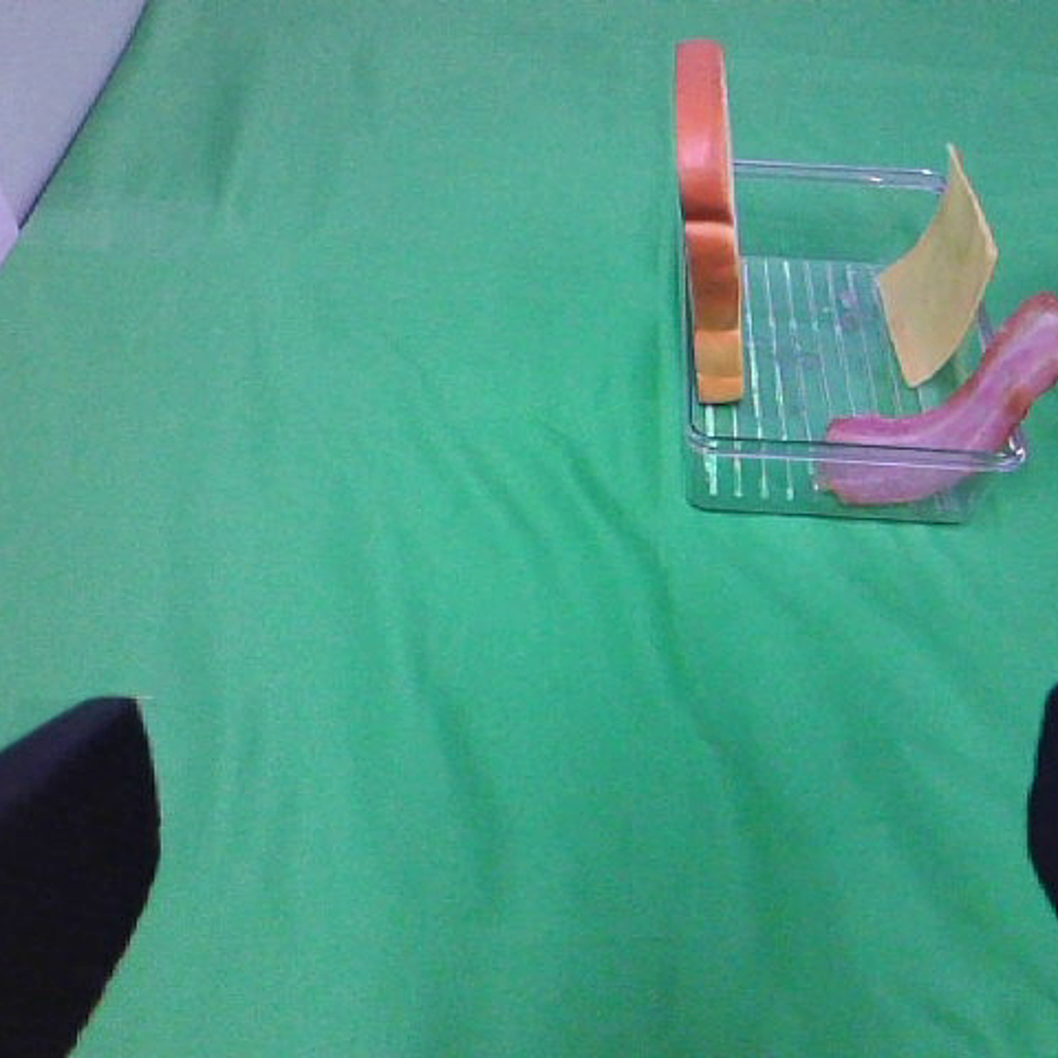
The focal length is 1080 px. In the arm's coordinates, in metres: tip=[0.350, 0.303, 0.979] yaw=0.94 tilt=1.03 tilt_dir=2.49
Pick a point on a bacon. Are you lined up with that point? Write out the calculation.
Bacon: pixel (1034, 347)
Going straight down, the gripper lands: below the image
Offset right in the image ≈ 0.184 m
Offset up in the image ≈ 0.256 m
Image right, in the arm's axes = (cos(yaw), sin(yaw)) = (cos(0.94), sin(0.94)) = (0.590, 0.808)
Image up, in the arm's axes = (-sin(yaw), cos(yaw)) = (-0.808, 0.590)
Move = offset right × image right + offset up × image up = 0.184 × (0.590, 0.808) + 0.256 × (-0.808, 0.590) = (-0.098, 0.300) m
Goal = tip + move = (0.350, 0.303) + (-0.098, 0.300) = (0.252, 0.603) m
Distance to move = √((-0.098)² + 0.300²) = 0.316 m
Lined up (within 0.02 m)? 0.316 ≥ 0.02, so no
